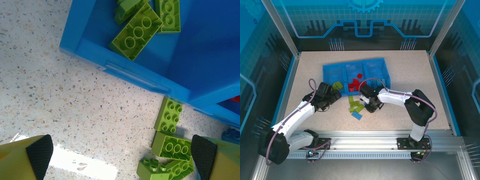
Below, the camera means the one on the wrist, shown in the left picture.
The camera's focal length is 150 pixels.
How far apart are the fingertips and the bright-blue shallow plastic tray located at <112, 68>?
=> 65 mm
